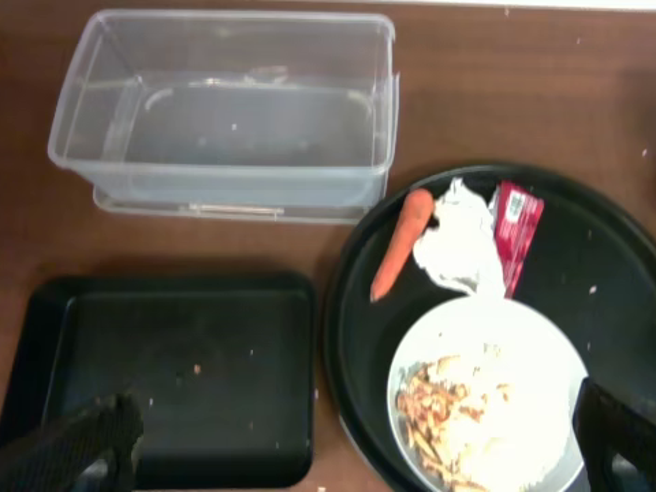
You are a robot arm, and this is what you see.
In this picture, how far from the camera is the flat black tray @ [171, 376]?
=> 44.5 cm
How distant is the surface at [416, 334] from the surface at [148, 349]?
=> 26.6 cm
Find the distance between the flat black tray @ [171, 376] and the surface at [526, 208].
=> 40.4 cm
Q: distance between the surface at [6, 260] and the surface at [461, 37]?
=> 60.6 cm
How far away does the surface at [526, 208] sit from the point where this was shot?
=> 46.4 cm
What is the depth value of the surface at [600, 306]?
=> 43.1 cm
Compared with the surface at [461, 37], is the surface at [148, 349] farther from the camera? (Y/N)
=> N
Give an estimate of the distance between the surface at [125, 67] and the surface at [600, 306].
=> 59.9 cm
